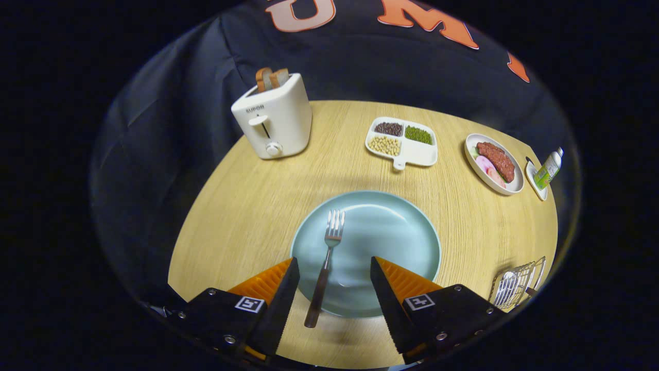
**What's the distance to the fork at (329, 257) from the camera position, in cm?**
22.7 cm

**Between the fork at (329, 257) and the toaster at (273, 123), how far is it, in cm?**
28.3 cm

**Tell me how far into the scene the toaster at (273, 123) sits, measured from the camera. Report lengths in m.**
0.279 m

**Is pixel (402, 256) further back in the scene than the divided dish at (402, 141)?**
No

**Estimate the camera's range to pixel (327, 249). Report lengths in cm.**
23.5 cm

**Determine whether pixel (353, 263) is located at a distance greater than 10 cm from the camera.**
Yes

